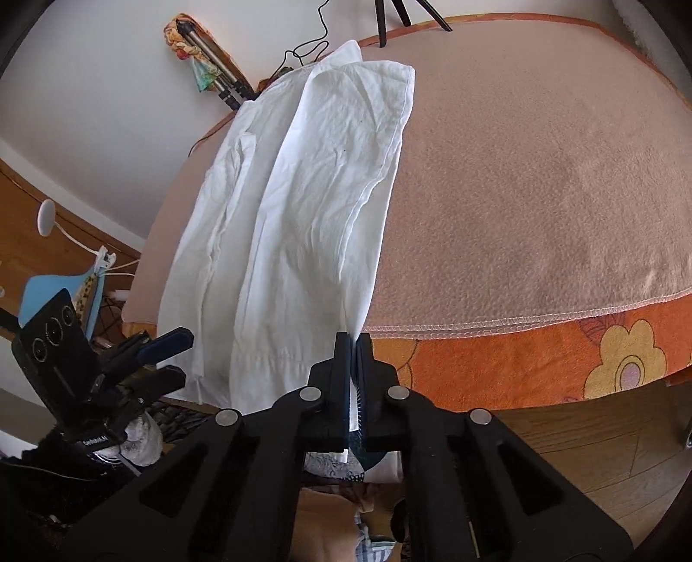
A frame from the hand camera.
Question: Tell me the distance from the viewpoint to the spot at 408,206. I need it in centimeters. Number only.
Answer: 18.2

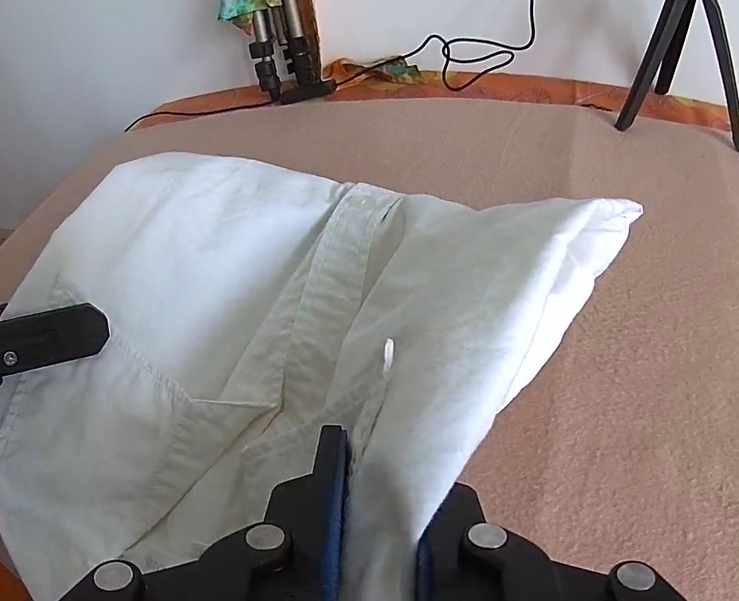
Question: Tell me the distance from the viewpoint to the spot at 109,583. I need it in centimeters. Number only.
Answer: 5.9

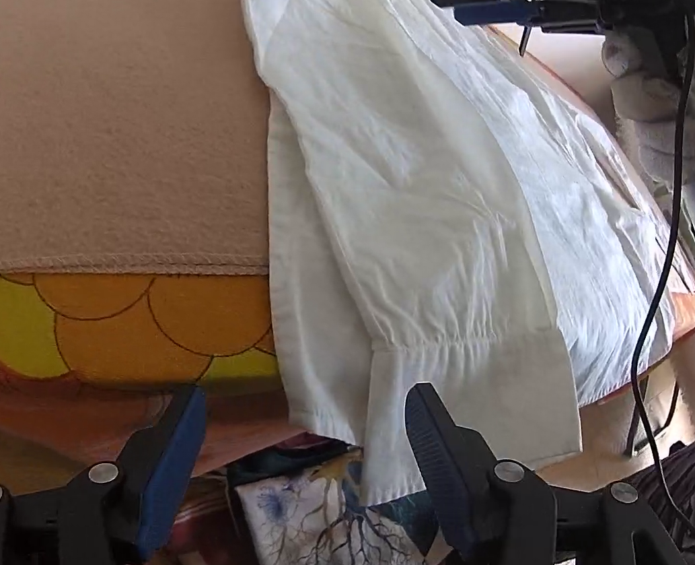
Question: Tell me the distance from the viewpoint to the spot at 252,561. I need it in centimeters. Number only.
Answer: 34.8

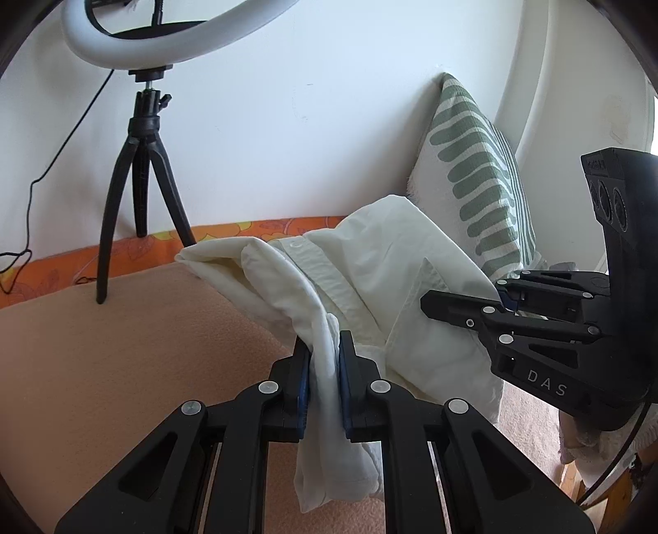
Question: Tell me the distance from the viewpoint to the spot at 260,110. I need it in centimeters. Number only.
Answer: 27.8

